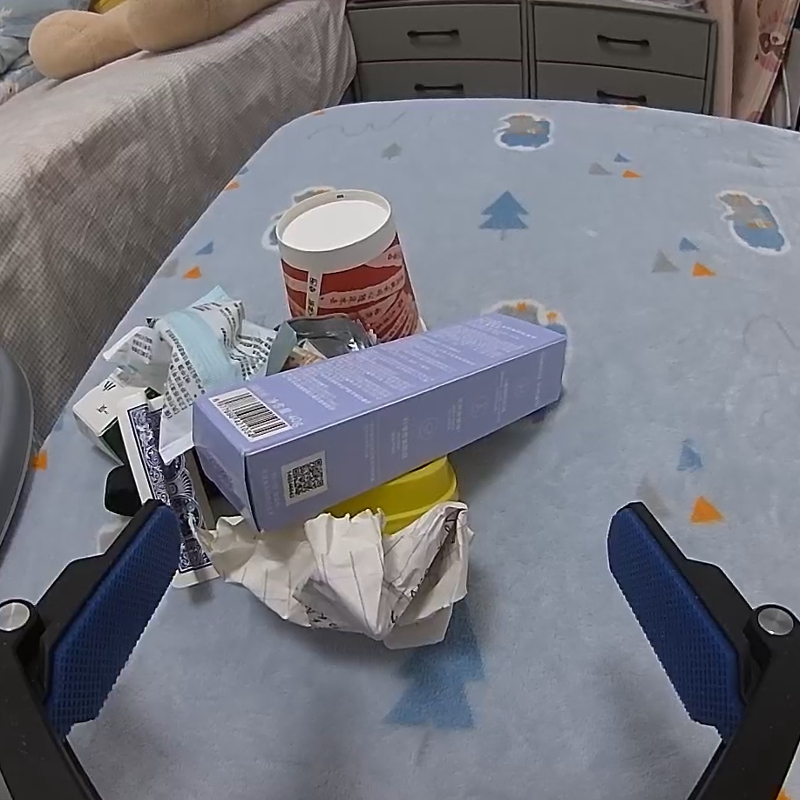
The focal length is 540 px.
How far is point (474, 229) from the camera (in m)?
0.355
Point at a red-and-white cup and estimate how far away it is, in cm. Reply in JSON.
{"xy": [339, 242], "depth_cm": 21.9}
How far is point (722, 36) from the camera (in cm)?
93.1
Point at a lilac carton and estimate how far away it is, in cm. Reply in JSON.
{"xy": [290, 443], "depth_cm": 14.9}
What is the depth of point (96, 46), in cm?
87.5
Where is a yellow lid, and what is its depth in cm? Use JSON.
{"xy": [411, 494], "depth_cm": 18.3}
